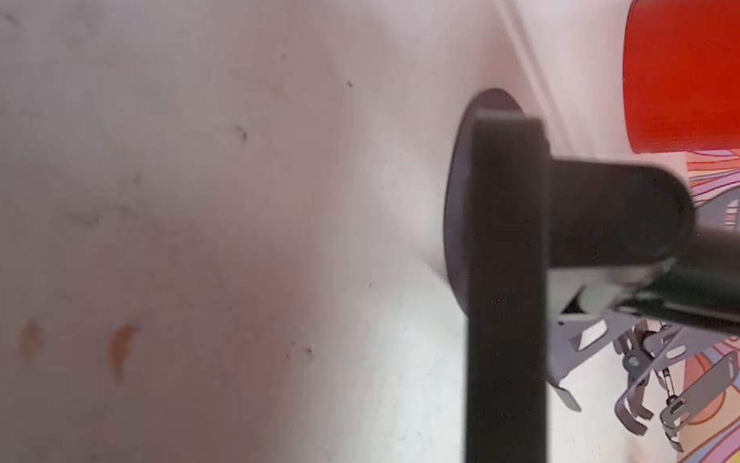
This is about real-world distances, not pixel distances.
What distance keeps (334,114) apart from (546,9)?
0.499 feet

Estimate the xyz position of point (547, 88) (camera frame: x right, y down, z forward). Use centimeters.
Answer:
(8.2, -6.2, 24.0)

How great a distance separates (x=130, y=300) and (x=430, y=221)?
0.293ft

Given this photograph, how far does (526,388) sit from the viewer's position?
0.057 metres

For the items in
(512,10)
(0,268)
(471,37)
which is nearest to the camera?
(0,268)

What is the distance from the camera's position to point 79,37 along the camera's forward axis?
89 mm

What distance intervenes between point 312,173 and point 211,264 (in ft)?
0.101

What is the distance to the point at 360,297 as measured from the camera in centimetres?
13.7

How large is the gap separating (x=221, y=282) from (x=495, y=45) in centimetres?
13.5

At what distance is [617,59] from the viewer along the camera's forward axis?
0.339 meters

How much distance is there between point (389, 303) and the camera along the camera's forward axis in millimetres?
146

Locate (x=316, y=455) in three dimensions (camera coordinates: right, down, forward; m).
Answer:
(-0.011, 0.049, 0.125)

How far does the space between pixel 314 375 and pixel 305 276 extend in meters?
0.021

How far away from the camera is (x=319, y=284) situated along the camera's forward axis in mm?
126

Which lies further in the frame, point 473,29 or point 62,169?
point 473,29

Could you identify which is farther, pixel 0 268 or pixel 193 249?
pixel 193 249

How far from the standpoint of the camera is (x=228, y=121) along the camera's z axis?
108mm

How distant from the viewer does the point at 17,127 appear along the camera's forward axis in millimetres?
83

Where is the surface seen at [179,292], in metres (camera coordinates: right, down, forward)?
(-0.032, 0.010, 0.100)

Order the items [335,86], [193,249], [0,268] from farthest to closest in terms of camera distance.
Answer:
[335,86]
[193,249]
[0,268]

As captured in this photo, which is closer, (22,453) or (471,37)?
(22,453)

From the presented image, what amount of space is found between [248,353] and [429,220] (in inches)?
2.79

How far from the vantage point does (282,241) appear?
4.64 inches
